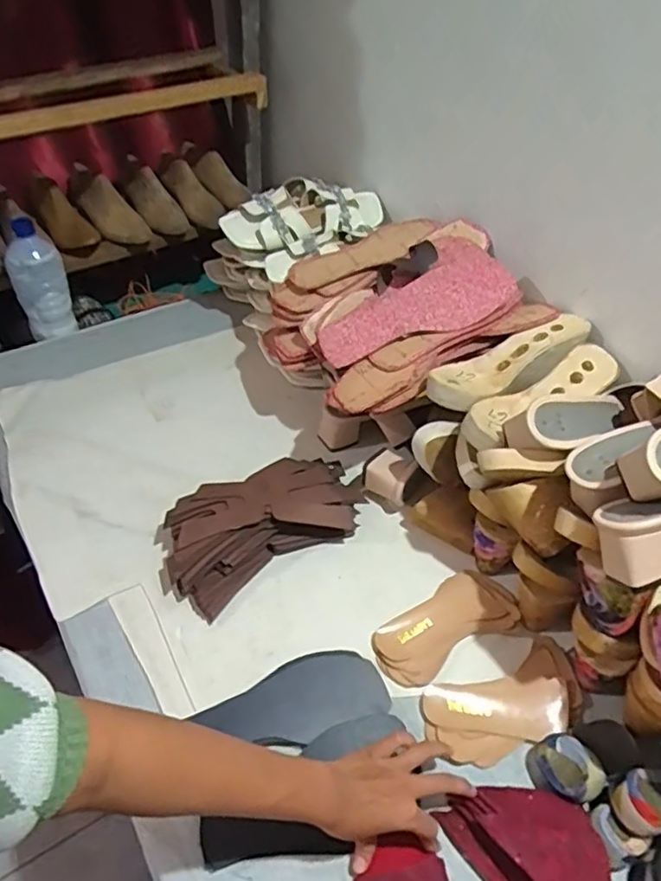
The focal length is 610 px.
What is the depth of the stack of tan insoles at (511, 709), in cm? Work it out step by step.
Endpoints: (426, 738), (573, 671)
Actual size ≈ 17.6 cm
Size in pixels = √((573 − 426)² + (738 − 671)²) = 162 px
Depth = focal length × actual size / size in pixels = 610 × 17.6 / 162 = 66.3 cm
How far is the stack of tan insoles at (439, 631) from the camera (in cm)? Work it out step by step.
Endpoints: (380, 669), (505, 588)
Actual size ≈ 17.6 cm
Size in pixels = √((505 − 380)² + (669 − 588)²) = 149 px
Depth = focal length × actual size / size in pixels = 610 × 17.6 / 149 = 72.1 cm
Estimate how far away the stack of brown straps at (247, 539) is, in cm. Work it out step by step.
Endpoints: (168, 578), (342, 469)
Actual size ≈ 26.3 cm
Size in pixels = √((342 − 168)² + (578 − 469)²) = 205 px
Depth = focal length × actual size / size in pixels = 610 × 26.3 / 205 = 78.3 cm
